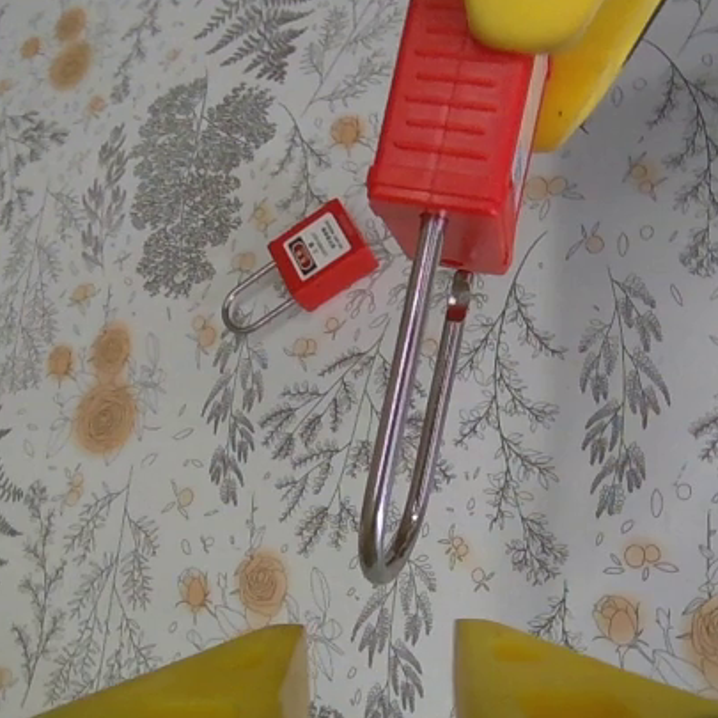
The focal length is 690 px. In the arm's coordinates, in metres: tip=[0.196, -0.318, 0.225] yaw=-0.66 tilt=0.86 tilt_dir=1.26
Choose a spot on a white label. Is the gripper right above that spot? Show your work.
White label: pixel (318, 243)
Where the gripper would land: (569, 649)
Error right in the picture ≈ -0.098 m
Error up in the picture ≈ 0.195 m
Picture right, in the arm's axes = (cos(yaw), sin(yaw)) = (cos(-0.66), sin(-0.66)) = (0.790, -0.613)
Picture up, in the arm's axes = (-sin(yaw), cos(yaw)) = (0.613, 0.790)
Move = error right × picture right + error up × picture up = -0.098 × (0.790, -0.613) + 0.195 × (0.613, 0.790) = (0.042, 0.214) m
New position = tip + move = (0.196, -0.318) + (0.042, 0.214) = (0.238, -0.104) m
Distance to move = √(0.042² + 0.214²) = 0.218 m
Lined up (within 0.02 m)? 0.218 ≥ 0.02, so no
